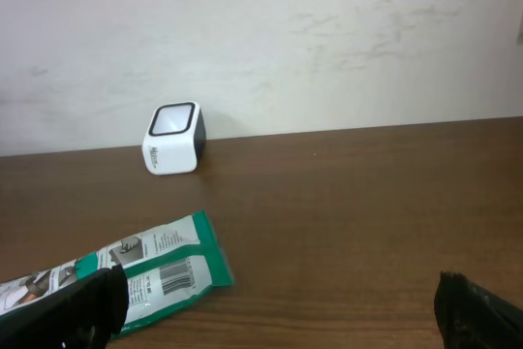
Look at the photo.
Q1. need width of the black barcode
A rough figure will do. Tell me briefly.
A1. That'd be about 3 centimeters.

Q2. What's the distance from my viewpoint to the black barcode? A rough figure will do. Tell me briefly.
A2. The depth is 31 centimeters.

